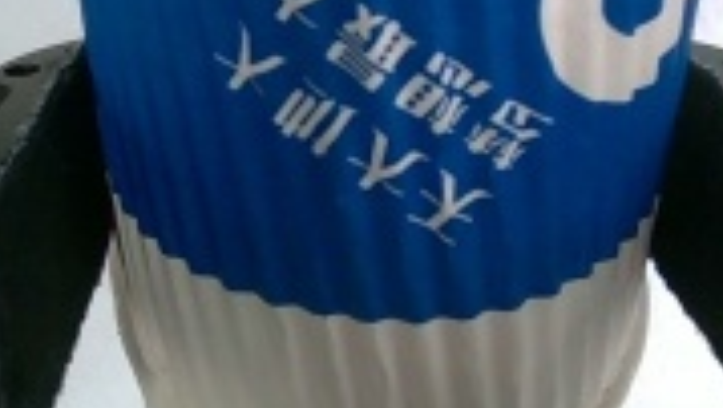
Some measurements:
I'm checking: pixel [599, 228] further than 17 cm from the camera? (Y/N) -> N
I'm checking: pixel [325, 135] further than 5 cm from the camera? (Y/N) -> Y
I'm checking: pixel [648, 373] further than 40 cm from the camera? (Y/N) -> N
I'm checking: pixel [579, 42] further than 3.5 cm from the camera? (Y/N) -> Y
